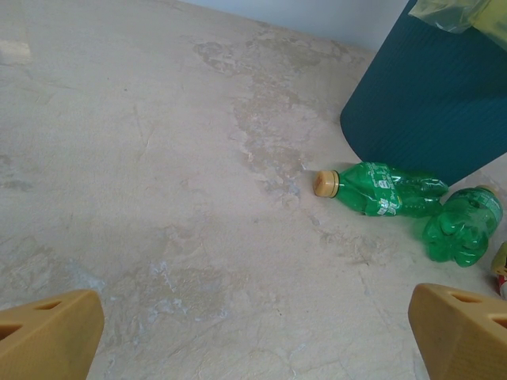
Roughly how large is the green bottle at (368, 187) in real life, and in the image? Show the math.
Physical size ≈ 15.5 cm
Endpoints: (316, 176), (439, 203)
Apparent size = √((439 - 316)² + (203 - 176)²) = 126 px
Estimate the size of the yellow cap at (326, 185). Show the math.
Physical size ≈ 2.9 cm
Endpoints: (326, 171), (326, 196)
Apparent size = 196 - 171 = 25 px
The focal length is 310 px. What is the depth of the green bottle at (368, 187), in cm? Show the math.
Depth = focal length × physical size / apparent size = 310 × 15.5 / 126 = 38.1 cm
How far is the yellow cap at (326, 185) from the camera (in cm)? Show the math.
Depth = focal length × physical size / apparent size = 310 × 2.9 / 25 = 36.0 cm
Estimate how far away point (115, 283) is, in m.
0.233
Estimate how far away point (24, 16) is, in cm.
37.5
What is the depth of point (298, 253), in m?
0.306
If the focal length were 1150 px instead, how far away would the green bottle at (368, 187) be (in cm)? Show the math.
Depth = focal length × physical size / apparent size = 1150 × 15.5 / 126 = 141.5 cm
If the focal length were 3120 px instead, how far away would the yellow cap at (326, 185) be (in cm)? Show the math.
Depth = focal length × physical size / apparent size = 3120 × 2.9 / 25 = 361.9 cm
